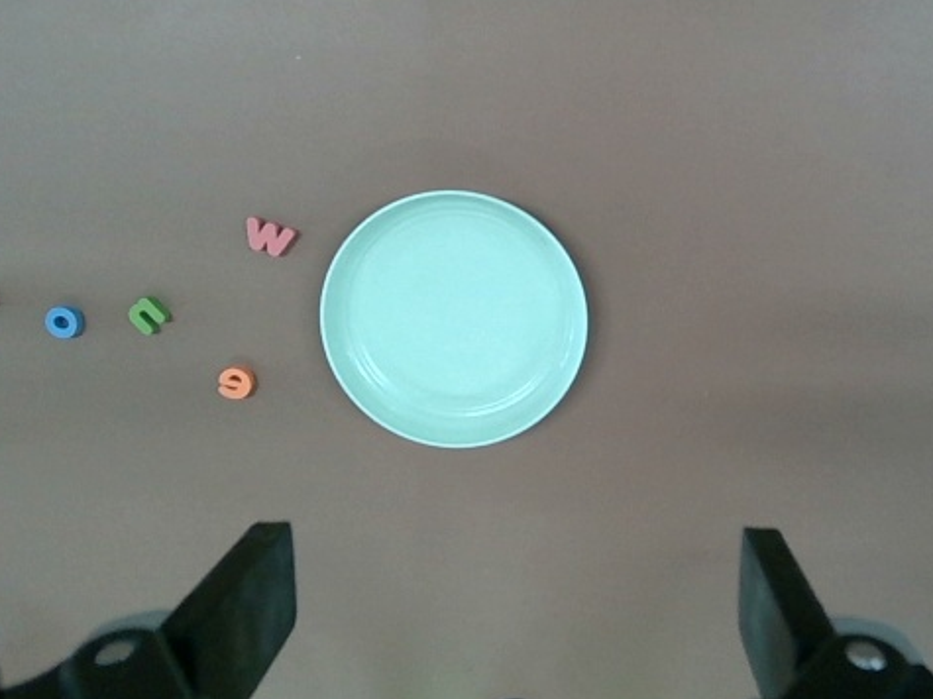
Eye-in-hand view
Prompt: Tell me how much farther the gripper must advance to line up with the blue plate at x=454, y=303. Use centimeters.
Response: ~42.2 cm.

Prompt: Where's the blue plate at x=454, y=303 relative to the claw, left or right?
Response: Left.

